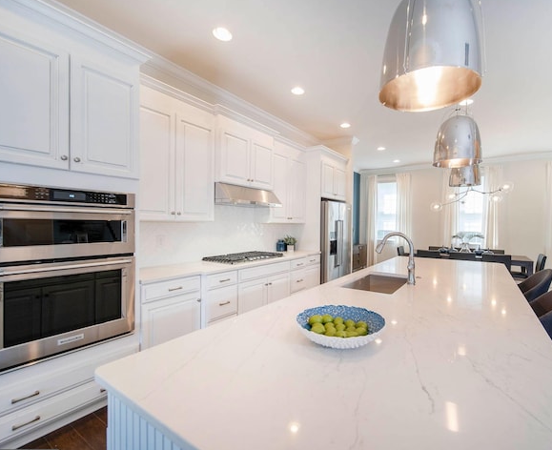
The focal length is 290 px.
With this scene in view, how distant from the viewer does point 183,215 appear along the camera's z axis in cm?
263

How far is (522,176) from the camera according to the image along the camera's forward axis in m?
5.92

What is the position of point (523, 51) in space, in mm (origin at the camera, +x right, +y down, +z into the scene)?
(2105, -1468, 2397)

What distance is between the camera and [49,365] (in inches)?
66.2

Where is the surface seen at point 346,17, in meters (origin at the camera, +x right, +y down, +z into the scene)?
(0.50, -1.47, 2.04)

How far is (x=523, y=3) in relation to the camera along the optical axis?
1.86 metres

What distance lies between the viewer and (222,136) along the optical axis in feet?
9.74

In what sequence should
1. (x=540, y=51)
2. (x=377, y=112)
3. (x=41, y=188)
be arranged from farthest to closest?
1. (x=377, y=112)
2. (x=540, y=51)
3. (x=41, y=188)

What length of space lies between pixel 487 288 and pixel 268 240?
271 centimetres

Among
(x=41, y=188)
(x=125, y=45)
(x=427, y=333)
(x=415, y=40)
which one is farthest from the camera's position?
(x=125, y=45)

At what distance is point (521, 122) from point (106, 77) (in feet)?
16.9

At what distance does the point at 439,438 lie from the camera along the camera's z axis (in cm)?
58

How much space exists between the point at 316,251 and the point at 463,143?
2576 millimetres

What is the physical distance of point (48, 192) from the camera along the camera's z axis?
1.66 metres

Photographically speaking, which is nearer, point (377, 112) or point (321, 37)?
point (321, 37)

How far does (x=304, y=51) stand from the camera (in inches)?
96.5

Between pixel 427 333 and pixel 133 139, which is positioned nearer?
pixel 427 333

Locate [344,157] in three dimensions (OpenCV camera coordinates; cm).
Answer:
(118, -115, 490)

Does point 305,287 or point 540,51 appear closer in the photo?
point 540,51

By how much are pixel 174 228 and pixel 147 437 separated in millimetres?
2343

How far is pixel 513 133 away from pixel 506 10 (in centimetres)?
352

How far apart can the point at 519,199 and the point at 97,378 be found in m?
7.69

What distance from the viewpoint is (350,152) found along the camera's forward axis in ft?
16.3
